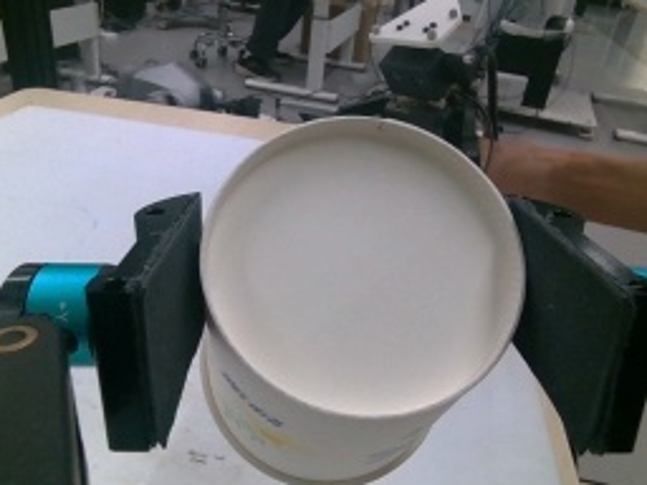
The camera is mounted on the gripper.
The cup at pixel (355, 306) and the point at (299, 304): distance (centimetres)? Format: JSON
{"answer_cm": 0.9}
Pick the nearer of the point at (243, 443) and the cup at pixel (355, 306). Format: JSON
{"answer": "cup at pixel (355, 306)"}
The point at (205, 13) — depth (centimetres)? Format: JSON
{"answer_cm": 356.5}
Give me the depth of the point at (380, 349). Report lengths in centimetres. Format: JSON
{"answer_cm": 8.8}
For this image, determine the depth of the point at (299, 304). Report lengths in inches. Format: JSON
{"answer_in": 3.5}
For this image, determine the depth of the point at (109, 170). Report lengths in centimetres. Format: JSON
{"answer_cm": 48.0}
